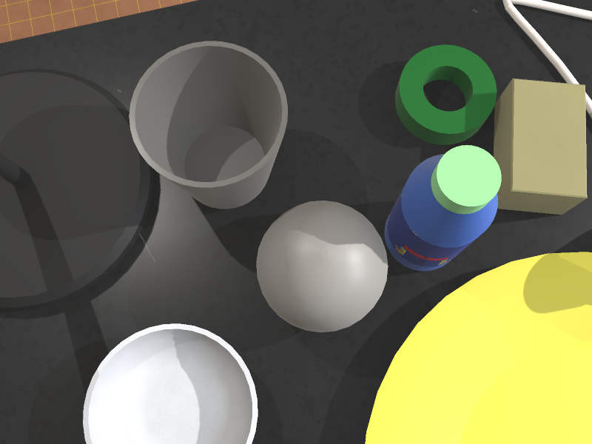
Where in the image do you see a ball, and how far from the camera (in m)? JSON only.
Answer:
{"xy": [322, 266], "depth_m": 0.330}

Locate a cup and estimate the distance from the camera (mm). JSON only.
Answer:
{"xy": [210, 121], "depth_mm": 417}

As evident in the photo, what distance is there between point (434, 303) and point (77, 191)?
23.1 cm

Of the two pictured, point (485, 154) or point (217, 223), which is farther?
point (217, 223)

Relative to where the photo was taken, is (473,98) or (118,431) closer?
(118,431)

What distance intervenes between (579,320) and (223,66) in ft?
0.849

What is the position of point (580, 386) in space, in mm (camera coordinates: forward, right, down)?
(383, 169, 98)

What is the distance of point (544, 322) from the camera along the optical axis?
38.7cm

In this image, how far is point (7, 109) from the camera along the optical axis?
0.413 meters

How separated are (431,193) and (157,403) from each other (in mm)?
202

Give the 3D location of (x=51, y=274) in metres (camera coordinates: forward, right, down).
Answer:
(0.386, -0.146, 0.031)

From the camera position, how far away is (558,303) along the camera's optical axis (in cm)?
38.7

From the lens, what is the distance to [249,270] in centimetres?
40.4

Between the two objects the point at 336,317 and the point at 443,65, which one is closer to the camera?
the point at 336,317

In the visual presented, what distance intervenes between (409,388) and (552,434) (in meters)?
0.089

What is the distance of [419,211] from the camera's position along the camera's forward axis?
1.063 feet

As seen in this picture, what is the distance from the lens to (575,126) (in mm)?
387

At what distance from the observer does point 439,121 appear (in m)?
0.409

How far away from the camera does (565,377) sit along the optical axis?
384 mm
